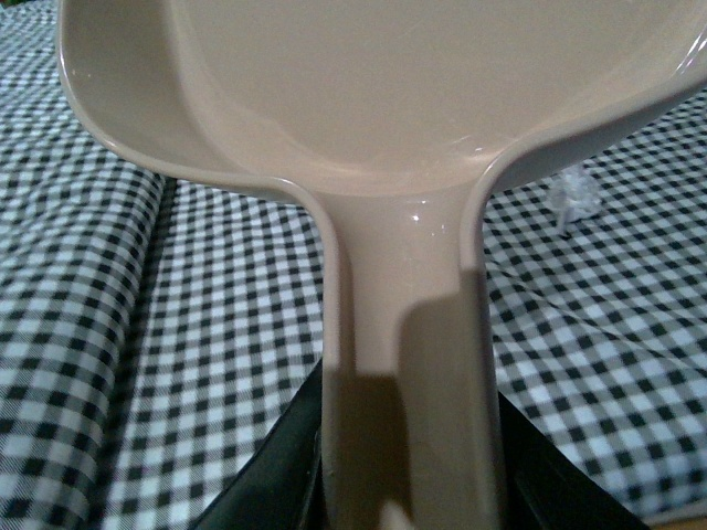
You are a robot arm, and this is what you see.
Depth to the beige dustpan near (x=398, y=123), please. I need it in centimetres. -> 15.3
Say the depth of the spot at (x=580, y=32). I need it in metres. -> 0.144
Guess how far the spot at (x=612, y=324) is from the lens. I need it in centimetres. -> 34.1
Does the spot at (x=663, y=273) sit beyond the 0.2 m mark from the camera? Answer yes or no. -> Yes.
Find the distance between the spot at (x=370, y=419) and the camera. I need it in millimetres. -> 79
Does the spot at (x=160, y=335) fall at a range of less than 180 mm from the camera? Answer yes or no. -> No.
